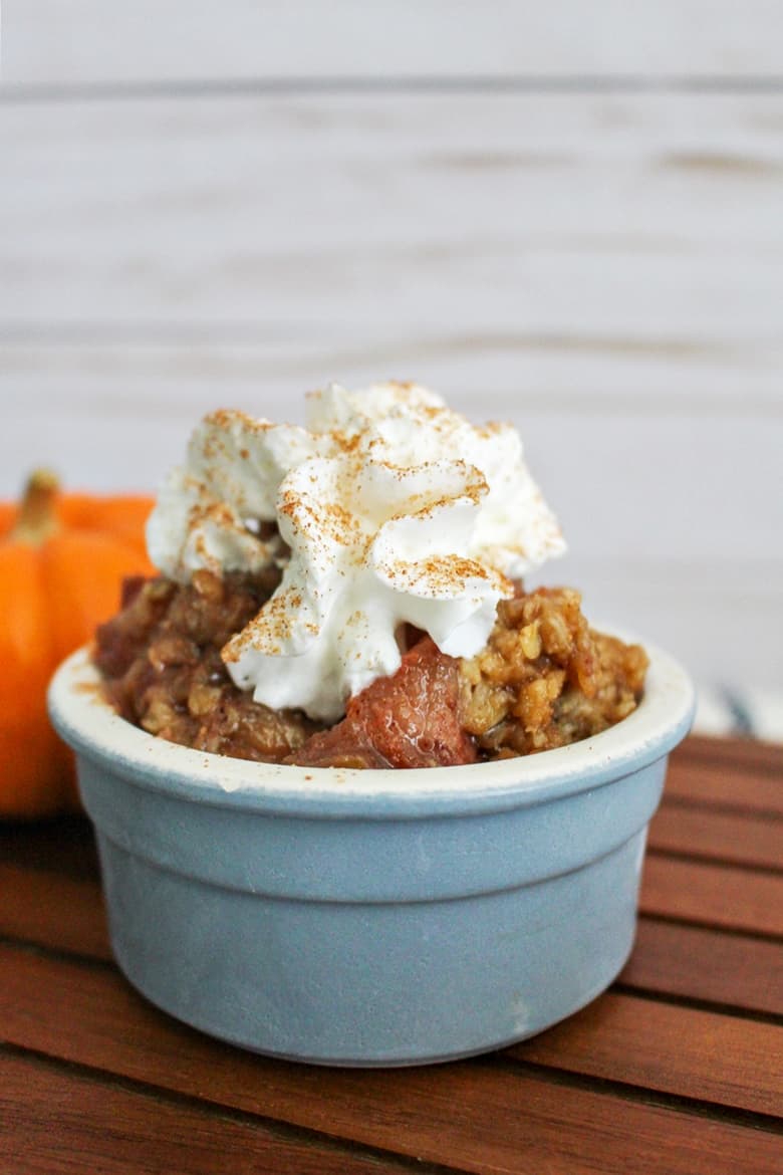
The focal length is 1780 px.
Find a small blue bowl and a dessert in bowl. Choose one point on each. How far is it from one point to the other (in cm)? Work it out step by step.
Small blue bowl: pixel (368, 880), depth ≈ 23.1 cm
Dessert in bowl: pixel (365, 743), depth ≈ 24.1 cm
Gap across the image ≈ 1.7 cm
Depth gap = 24.1 - 23.1 = 1.0 cm
Straight-line distance = sqrt(gap across the image^2 + depth gap^2) = sqrt(1.7^2 + 1.0^2) = 2.0 cm
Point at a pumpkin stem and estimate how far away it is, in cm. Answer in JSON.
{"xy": [36, 509], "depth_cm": 34.6}
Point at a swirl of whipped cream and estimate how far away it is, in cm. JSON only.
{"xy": [352, 534], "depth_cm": 25.8}
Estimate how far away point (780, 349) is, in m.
0.455
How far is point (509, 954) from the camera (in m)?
0.240
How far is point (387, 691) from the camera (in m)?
0.246
